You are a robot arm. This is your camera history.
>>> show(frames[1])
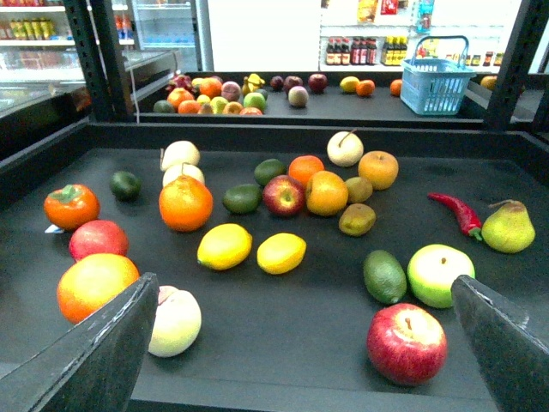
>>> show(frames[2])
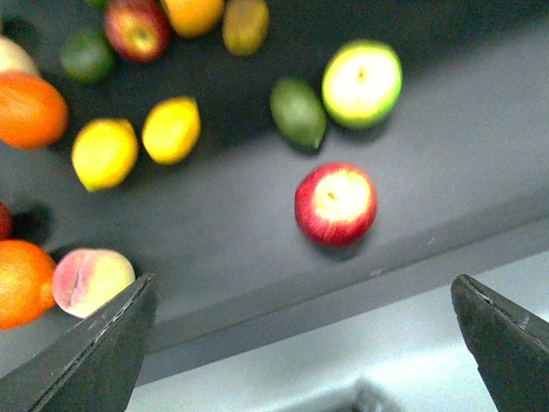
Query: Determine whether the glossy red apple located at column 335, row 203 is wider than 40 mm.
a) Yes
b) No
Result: a) Yes
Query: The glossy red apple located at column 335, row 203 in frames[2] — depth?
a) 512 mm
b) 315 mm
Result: b) 315 mm
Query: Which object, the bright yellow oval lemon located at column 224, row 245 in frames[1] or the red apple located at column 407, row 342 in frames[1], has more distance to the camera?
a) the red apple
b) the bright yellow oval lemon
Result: b) the bright yellow oval lemon
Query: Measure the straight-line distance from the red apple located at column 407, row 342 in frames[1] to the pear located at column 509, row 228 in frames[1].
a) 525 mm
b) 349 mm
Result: b) 349 mm
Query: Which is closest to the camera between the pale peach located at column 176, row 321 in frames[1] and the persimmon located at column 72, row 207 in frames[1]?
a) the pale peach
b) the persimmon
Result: a) the pale peach
